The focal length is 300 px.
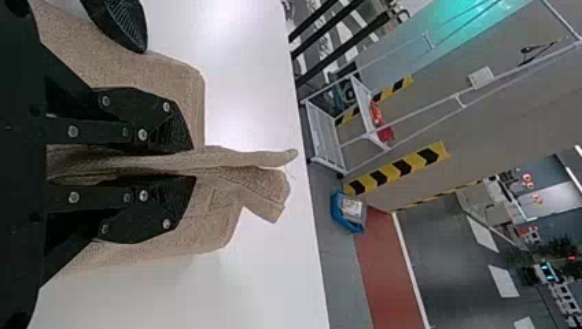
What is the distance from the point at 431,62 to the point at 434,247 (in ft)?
7.545

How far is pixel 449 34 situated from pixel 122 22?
232.9 centimetres

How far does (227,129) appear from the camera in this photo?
428 millimetres

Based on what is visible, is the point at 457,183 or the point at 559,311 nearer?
the point at 457,183

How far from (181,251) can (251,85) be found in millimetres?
324

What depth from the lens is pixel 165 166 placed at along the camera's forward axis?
18.8 centimetres

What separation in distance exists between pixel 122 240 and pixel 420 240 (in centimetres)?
354.6

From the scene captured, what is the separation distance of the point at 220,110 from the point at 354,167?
1.951 m

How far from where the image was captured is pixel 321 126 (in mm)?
2364

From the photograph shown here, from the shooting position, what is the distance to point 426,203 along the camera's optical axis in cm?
408.1

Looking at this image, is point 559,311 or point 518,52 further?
point 559,311

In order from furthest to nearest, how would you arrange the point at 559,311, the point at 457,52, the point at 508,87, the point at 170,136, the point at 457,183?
the point at 559,311, the point at 457,183, the point at 457,52, the point at 508,87, the point at 170,136

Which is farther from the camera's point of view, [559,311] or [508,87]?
[559,311]

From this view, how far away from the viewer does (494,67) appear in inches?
73.36

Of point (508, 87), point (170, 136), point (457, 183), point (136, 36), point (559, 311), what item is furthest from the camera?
point (559, 311)

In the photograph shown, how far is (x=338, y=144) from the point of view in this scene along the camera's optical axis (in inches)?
96.69

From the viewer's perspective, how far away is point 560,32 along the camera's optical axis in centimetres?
167.8

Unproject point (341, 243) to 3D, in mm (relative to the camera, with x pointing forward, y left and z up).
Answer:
(2062, -316, -555)

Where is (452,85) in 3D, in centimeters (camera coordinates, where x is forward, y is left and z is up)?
(201.5, -106.6, 52.9)

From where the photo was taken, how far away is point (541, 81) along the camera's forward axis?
165.0 centimetres

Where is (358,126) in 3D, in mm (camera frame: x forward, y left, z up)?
(2437, -518, 299)

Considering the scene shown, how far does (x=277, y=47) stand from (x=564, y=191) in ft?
44.118

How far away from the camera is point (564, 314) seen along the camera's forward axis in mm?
9818
